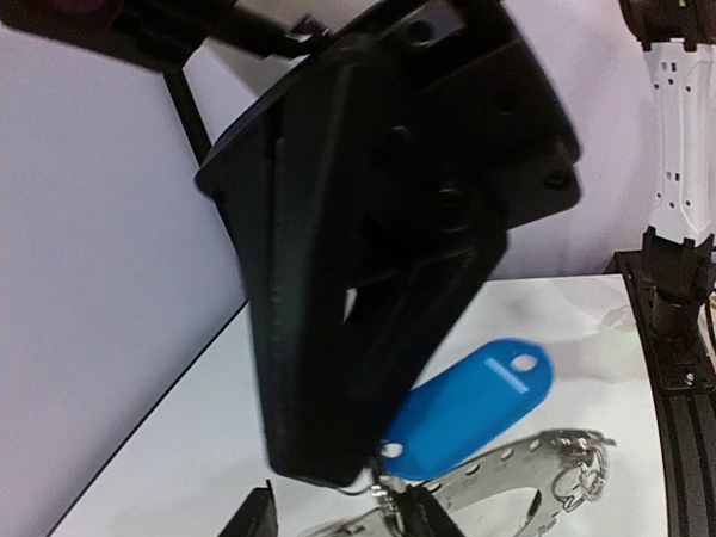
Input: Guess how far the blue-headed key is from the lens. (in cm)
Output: That's 8 centimeters.
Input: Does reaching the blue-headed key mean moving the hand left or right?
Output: Hmm, right.
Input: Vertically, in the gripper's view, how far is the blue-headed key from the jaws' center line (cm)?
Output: Shift 3 centimeters up to line up.
